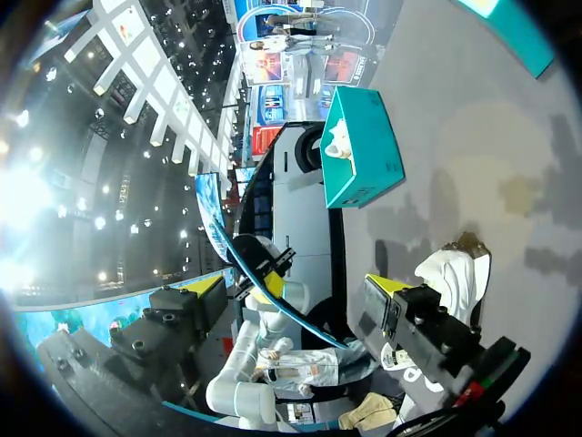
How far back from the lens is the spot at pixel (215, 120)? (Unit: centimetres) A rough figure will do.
655cm.

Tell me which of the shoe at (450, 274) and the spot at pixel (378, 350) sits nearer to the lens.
The shoe at (450, 274).

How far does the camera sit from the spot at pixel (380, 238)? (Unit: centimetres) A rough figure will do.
59cm.

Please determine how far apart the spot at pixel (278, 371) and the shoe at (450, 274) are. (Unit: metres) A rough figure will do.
1.53m.

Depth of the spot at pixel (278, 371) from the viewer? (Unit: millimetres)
1107mm.

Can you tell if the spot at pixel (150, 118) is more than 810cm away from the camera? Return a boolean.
False

